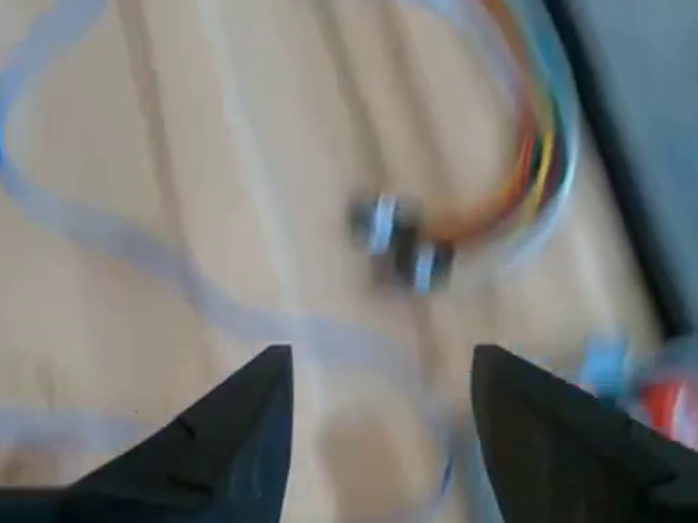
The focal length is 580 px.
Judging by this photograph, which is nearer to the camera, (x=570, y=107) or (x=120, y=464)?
(x=120, y=464)

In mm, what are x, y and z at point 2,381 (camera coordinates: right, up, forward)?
(-128, -44, 208)

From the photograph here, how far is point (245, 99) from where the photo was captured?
28.9 centimetres

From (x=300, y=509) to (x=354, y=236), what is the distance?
133 millimetres

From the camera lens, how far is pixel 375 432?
0.273m

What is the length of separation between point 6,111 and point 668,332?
40.8cm

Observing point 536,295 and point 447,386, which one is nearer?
point 447,386

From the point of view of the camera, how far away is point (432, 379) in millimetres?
297

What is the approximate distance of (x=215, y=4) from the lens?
0.295 meters

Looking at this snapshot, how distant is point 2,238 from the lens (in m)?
0.220

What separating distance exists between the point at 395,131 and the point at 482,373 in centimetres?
24.5

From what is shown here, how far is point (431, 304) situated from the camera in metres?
0.309

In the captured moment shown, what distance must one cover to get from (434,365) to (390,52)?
0.184 m

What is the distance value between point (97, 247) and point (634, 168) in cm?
37.2

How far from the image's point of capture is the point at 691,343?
380 mm

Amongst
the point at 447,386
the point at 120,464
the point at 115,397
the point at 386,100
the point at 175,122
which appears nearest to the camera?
the point at 120,464

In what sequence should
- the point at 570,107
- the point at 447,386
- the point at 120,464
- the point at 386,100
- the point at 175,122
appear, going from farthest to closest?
1. the point at 570,107
2. the point at 386,100
3. the point at 447,386
4. the point at 175,122
5. the point at 120,464

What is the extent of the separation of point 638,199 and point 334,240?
25.3 cm

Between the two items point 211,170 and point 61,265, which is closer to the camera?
point 61,265

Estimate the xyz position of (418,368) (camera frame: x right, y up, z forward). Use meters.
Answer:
(0.035, -0.055, 0.294)

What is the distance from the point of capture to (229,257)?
0.263 metres

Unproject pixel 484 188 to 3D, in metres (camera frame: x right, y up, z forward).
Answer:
(0.082, 0.044, 0.350)

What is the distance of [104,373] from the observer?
0.737ft
